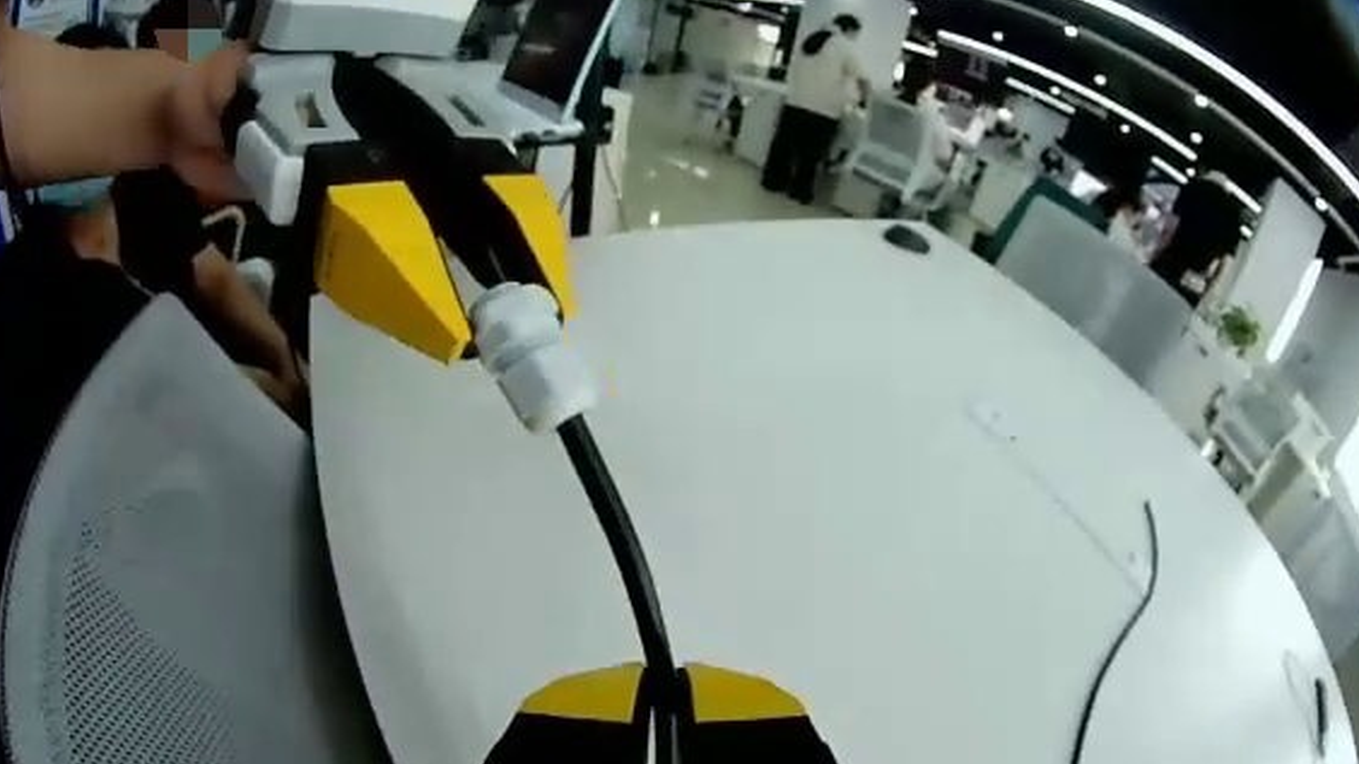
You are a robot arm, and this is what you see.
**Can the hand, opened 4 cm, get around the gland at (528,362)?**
yes

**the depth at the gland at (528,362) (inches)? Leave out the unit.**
4

